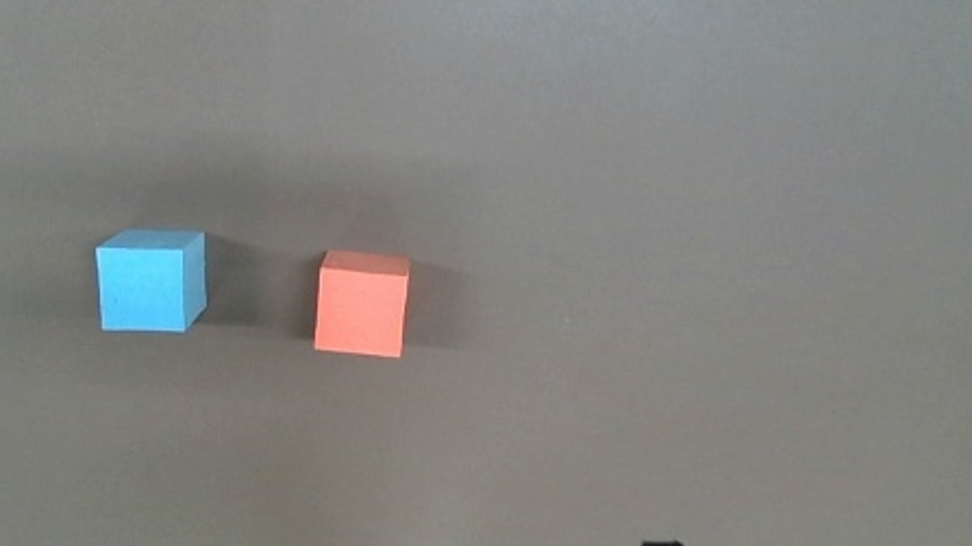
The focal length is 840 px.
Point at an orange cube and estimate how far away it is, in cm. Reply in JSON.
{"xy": [364, 288], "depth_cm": 58.6}
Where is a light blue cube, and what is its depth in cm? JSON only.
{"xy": [151, 270], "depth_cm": 57.5}
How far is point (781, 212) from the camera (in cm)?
64.3
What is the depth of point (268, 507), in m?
0.687
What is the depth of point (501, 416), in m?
0.675
